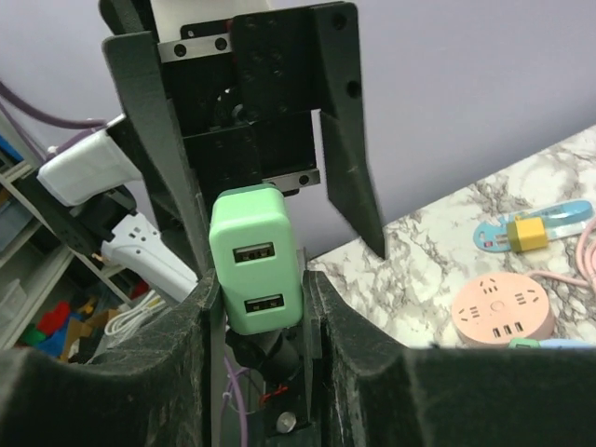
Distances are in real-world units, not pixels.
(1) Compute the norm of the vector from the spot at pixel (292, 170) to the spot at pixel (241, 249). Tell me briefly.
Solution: Best guess: 122 mm.
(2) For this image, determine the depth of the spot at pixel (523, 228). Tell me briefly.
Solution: Around 556 mm.
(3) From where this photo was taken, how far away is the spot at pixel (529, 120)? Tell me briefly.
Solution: Depth: 726 mm.
